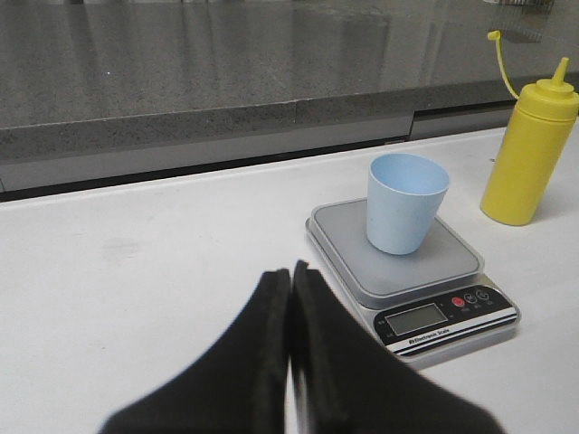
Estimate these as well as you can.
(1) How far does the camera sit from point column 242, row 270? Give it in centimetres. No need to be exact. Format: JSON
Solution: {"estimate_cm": 47}
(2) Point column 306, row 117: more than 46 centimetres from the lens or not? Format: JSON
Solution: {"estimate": true}
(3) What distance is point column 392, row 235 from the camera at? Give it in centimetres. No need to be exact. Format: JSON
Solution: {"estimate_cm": 43}
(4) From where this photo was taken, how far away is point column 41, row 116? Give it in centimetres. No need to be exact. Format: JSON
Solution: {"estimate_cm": 52}
